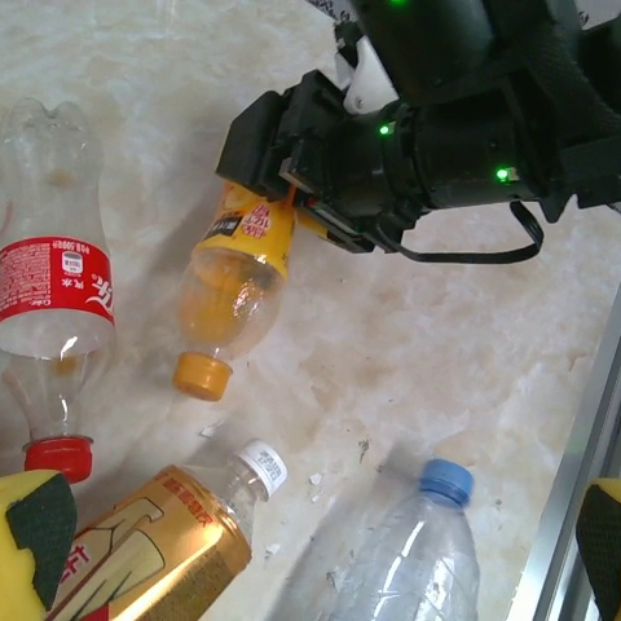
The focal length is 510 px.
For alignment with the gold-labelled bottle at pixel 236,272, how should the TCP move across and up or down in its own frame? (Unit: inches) It's 2.0 in left and 1.4 in down in the gripper's frame.
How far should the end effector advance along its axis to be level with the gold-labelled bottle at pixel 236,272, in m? I'd say 0.206 m.
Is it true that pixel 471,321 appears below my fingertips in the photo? No.
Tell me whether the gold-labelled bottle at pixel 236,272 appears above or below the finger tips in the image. The gold-labelled bottle at pixel 236,272 appears above the finger tips in the image.
